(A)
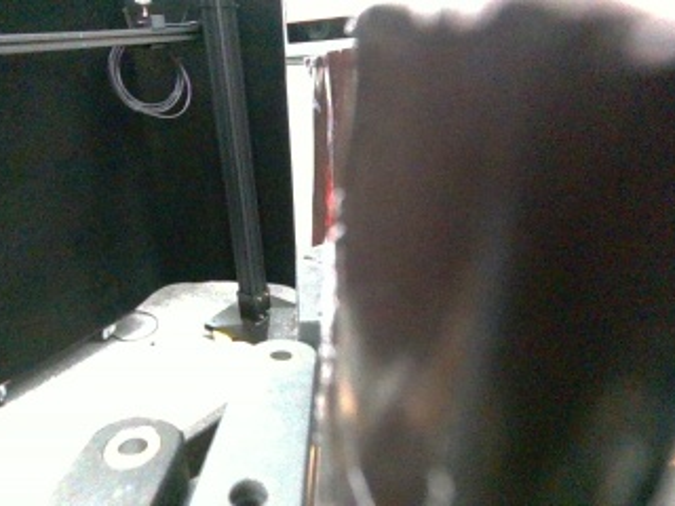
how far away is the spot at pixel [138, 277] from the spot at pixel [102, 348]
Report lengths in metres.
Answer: 0.31
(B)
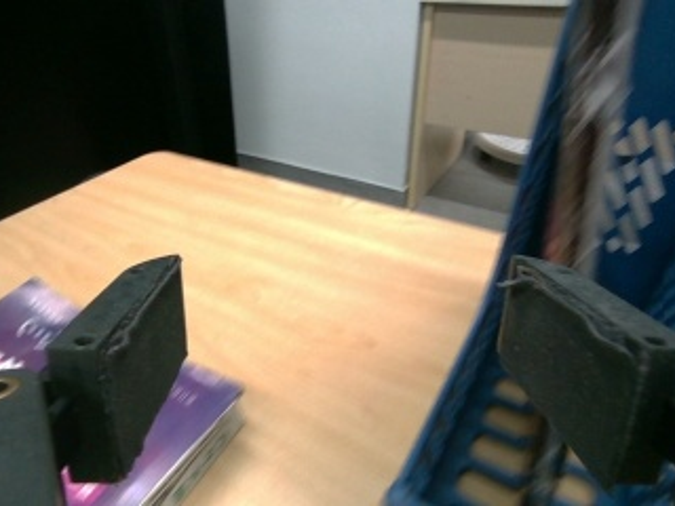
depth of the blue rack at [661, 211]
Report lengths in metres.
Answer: 0.30
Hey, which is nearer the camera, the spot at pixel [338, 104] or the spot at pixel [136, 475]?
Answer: spot at pixel [136, 475]
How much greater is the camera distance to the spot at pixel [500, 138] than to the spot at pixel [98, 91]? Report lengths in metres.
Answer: 0.35
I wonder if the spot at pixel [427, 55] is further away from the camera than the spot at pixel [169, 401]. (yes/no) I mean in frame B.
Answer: yes
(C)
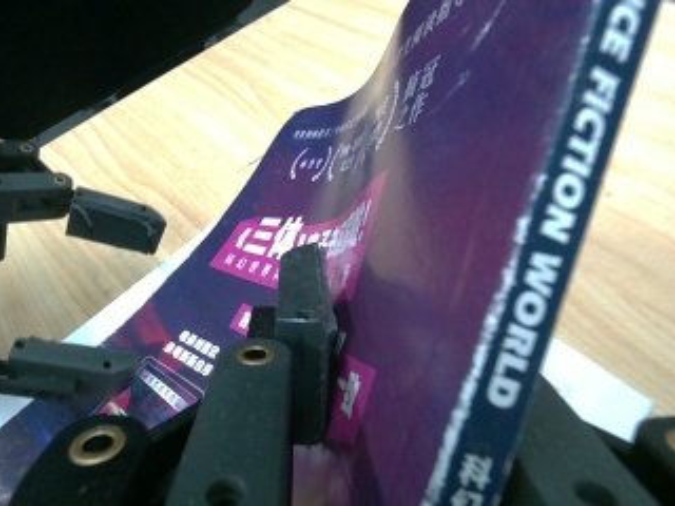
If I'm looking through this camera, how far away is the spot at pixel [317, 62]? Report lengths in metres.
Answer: 0.34
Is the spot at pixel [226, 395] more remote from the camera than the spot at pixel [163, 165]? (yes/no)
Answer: no
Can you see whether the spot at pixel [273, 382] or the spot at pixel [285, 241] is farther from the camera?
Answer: spot at pixel [285, 241]
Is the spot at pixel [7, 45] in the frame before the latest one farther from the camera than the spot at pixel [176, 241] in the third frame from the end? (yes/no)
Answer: no
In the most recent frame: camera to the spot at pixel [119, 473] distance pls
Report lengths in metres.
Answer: 0.05
